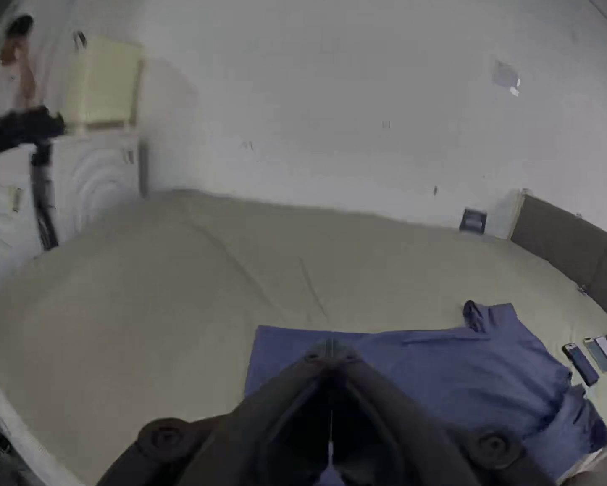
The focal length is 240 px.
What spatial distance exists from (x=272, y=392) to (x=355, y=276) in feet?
1.73

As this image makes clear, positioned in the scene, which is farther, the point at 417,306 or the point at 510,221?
the point at 510,221

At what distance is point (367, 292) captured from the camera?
1.706ft

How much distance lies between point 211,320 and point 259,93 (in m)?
1.01

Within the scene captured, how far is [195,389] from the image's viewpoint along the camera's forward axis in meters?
0.27

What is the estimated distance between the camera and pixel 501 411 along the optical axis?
227 millimetres

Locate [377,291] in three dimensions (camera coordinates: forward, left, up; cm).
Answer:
(52.7, -17.0, -11.2)

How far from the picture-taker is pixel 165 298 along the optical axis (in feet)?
1.39

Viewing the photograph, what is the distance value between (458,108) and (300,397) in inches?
52.73

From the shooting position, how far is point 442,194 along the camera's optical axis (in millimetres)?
1084

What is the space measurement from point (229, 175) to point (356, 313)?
964 millimetres

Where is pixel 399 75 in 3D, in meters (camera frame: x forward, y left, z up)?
(0.875, -0.424, 0.791)

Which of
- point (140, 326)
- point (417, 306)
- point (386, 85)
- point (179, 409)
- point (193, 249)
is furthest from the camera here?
point (386, 85)

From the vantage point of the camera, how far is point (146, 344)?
31.9 centimetres

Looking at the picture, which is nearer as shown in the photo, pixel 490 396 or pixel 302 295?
pixel 490 396

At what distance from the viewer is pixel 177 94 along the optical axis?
0.99 meters

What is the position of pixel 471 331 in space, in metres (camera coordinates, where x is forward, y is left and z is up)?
(0.404, -0.357, -0.193)

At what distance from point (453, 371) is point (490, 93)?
1.35 metres

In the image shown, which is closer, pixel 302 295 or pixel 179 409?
pixel 179 409

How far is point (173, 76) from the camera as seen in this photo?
948mm

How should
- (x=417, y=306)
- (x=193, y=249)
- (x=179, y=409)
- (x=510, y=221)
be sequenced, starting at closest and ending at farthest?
(x=179, y=409)
(x=417, y=306)
(x=193, y=249)
(x=510, y=221)

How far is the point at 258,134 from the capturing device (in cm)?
105.3

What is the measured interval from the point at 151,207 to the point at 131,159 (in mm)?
374
